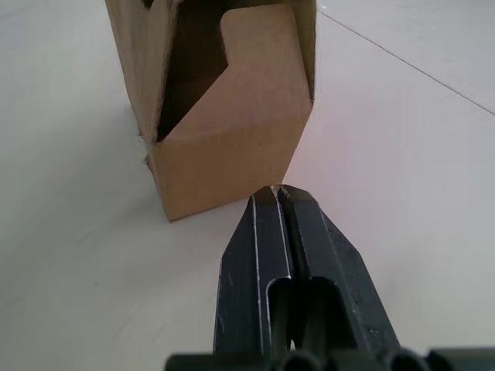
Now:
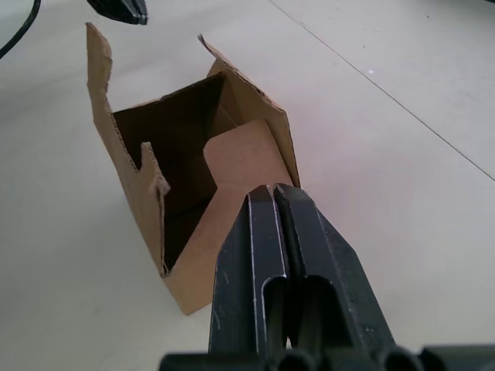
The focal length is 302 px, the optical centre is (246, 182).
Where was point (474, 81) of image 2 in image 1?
[403, 16]
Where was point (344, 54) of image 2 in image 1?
out of view
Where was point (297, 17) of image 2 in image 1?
out of view
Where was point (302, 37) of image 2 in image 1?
out of view
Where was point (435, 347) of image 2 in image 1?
on the gripper
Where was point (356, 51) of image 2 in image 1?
out of view
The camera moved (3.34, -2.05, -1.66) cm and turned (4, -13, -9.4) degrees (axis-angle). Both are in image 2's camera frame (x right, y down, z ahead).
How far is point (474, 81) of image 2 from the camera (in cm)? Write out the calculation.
In image 1: (403, 16)
Lens distortion: too large to triangulate
Depth by eye ≈ 29.6 cm
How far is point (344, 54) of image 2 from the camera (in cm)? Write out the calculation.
In image 1: out of view, so can't triangulate
Depth by eye ≈ 32.9 cm
